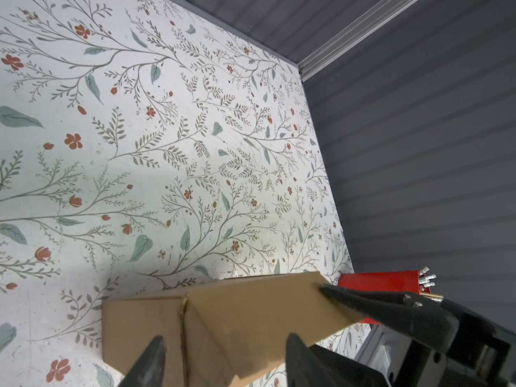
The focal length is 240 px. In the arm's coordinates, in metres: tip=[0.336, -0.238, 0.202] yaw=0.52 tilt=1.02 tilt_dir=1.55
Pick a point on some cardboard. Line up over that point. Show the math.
Cardboard: pixel (225, 323)
Where the gripper would land: (94, 326)
Error right in the image ≈ 0.019 m
Error up in the image ≈ 0.007 m
Image right, in the arm's axes = (cos(yaw), sin(yaw)) = (cos(0.52), sin(0.52)) = (0.868, 0.497)
Image up, in the arm's axes = (-sin(yaw), cos(yaw)) = (-0.497, 0.868)
Move = error right × image right + error up × image up = 0.019 × (0.868, 0.497) + 0.007 × (-0.497, 0.868) = (0.013, 0.016) m
Target = tip + move = (0.336, -0.238) + (0.013, 0.016) = (0.349, -0.222) m
Length of the move = √(0.013² + 0.016²) = 0.021 m
Already lined up (within 0.02 m)? 0.021 ≥ 0.02, so no
